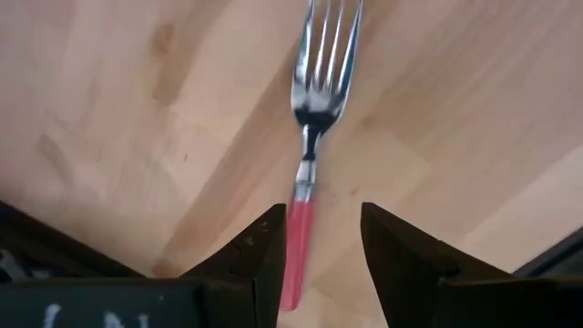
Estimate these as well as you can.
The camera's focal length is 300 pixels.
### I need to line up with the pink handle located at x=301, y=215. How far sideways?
0.6 cm to the left

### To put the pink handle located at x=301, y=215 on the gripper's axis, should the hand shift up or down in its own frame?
down

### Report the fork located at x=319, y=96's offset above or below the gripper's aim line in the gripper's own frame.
3.9 cm up

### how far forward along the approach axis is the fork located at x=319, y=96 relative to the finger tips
5.1 cm

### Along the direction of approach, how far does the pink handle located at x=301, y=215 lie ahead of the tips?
5.7 cm

